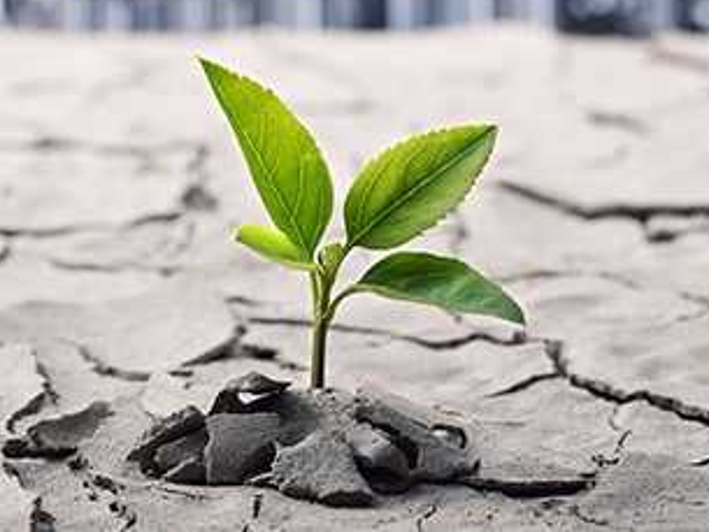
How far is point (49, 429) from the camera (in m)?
0.504
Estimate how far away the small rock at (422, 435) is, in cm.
49.1
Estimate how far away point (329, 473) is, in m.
0.469
